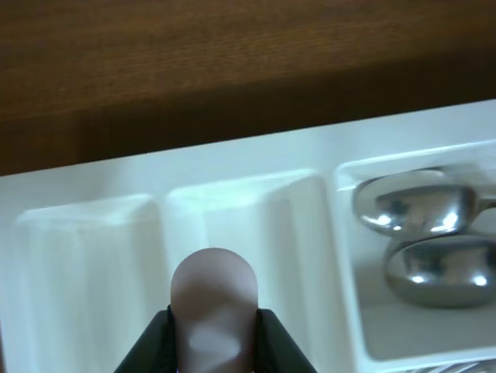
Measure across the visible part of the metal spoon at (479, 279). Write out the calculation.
Actual size ≈ 3.9 cm
Edge pixels: (479, 236), (479, 305)
Size in the image = 305 - 236 = 69 px
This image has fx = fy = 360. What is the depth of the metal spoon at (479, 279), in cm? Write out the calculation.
Depth = focal length * actual size / size in the image = 360 * 3.9 / 69 = 20.3 cm
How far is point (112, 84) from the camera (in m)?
0.239
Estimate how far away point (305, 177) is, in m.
0.182
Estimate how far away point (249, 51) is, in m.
0.234
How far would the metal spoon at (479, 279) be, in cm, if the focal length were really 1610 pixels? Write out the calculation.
Depth = focal length * actual size / size in the image = 1610 * 3.9 / 69 = 91.0 cm
